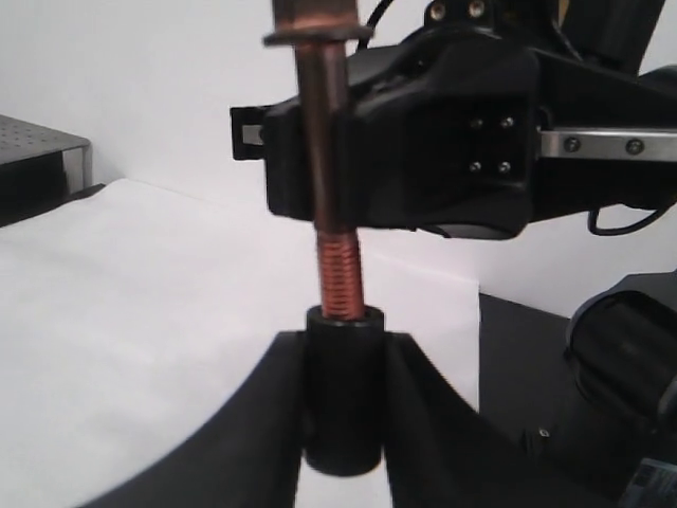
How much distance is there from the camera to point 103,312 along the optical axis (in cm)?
52.3

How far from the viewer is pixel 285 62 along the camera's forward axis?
0.657m

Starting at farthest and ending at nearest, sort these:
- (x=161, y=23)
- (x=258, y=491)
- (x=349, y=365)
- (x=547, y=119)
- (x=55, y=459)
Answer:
(x=161, y=23) → (x=55, y=459) → (x=547, y=119) → (x=349, y=365) → (x=258, y=491)

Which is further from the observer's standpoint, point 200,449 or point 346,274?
point 346,274

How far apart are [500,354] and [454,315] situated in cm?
6.9

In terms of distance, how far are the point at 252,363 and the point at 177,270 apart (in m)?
0.178

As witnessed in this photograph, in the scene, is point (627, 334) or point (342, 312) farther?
point (627, 334)

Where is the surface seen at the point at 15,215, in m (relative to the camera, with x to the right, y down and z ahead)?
(-0.425, -0.021, 0.692)

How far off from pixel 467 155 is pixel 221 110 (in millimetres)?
612

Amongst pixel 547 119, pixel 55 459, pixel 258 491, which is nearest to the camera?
pixel 258 491

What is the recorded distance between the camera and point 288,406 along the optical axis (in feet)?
0.289

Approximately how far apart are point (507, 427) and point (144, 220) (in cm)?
51.1

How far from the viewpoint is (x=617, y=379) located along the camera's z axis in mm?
397

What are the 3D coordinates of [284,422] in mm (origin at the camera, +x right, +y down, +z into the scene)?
(-9, 31, 84)

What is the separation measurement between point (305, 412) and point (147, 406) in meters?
0.367

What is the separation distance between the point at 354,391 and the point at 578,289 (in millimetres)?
666

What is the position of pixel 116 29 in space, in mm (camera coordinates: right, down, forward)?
(-300, -273, 712)

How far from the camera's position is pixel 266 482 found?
6.4 centimetres

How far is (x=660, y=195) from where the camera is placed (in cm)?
14.8

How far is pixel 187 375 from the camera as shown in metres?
0.470

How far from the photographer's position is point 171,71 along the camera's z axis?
0.710m

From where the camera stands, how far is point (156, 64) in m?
0.713

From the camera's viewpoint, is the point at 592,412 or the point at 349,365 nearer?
the point at 349,365
